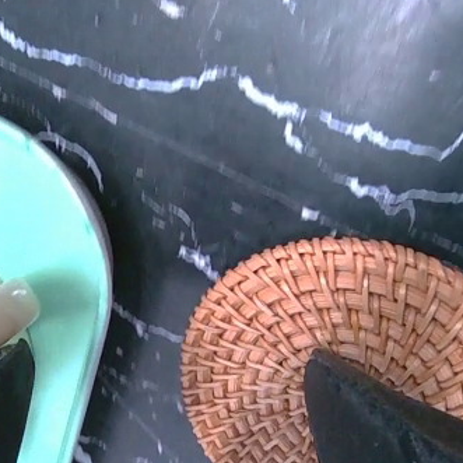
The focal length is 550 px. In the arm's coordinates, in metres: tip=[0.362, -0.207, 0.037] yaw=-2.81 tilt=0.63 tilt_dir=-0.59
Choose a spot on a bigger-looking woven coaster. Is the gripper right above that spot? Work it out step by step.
Bigger-looking woven coaster: pixel (381, 302)
Where the gripper would land: (185, 340)
Error right in the picture ≈ 0.051 m
Error up in the picture ≈ 0.020 m
Picture right, in the arm's axes = (cos(yaw), sin(yaw)) = (cos(-2.81), sin(-2.81)) = (-0.946, -0.326)
Picture up, in the arm's axes = (-sin(yaw), cos(yaw)) = (0.326, -0.946)
Move = error right * picture right + error up * picture up = 0.051 * (-0.946, -0.326) + 0.020 * (0.326, -0.946) = (-0.042, -0.036) m
Target = tip + move = (0.362, -0.207) + (-0.042, -0.036) = (0.320, -0.243) m
Distance to move = sqrt((-0.042)^2 + (-0.036)^2) = 0.055 m
Lined up (within 0.02 m)? 0.055 >= 0.02, so no
